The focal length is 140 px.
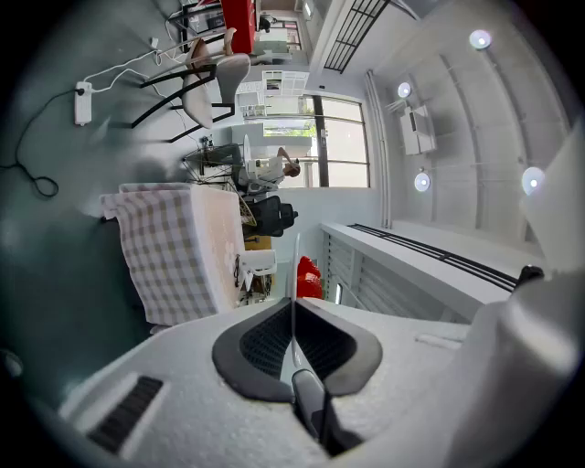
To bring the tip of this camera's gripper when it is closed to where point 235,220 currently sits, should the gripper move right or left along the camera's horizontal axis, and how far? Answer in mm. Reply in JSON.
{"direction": "left", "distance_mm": 404}

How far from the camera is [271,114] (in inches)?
152.12

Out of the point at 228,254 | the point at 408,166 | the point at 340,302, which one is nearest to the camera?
the point at 228,254

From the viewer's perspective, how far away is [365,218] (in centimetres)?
480.7

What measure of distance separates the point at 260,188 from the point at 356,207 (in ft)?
13.155

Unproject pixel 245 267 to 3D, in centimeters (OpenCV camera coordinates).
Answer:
(-32.6, 25.0, 90.6)

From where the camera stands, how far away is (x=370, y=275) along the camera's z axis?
2430 mm

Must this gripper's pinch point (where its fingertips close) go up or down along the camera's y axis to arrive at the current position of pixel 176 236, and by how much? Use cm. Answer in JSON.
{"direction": "up", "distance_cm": 3.6}

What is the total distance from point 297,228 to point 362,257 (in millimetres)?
2313

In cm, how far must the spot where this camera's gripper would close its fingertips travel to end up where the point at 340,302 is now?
363.9

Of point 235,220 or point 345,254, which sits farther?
point 345,254

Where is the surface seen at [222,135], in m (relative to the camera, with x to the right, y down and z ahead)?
(-1.383, -1.892, 2.228)

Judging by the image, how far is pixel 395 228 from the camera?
4.369 meters

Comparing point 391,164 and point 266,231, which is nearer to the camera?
point 266,231

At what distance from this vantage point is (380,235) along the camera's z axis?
3.136 metres

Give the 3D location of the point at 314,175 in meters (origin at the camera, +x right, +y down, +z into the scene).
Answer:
(0.781, -1.947, 4.606)

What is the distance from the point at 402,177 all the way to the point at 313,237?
4206 mm

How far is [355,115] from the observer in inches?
163.32

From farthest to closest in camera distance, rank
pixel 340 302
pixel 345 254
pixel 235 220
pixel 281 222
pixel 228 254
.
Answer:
pixel 345 254, pixel 340 302, pixel 281 222, pixel 235 220, pixel 228 254

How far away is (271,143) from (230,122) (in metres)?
1.157

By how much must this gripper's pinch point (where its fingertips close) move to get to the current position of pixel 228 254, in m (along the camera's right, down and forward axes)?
(-0.367, 0.076, 0.610)

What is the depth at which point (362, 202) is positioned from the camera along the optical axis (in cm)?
465.9

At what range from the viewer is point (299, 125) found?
4201 millimetres

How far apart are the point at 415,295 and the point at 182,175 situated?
10.333 feet

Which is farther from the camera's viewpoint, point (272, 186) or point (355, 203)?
point (355, 203)

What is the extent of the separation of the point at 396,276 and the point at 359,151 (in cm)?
480.4

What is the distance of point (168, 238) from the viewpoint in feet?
1.311
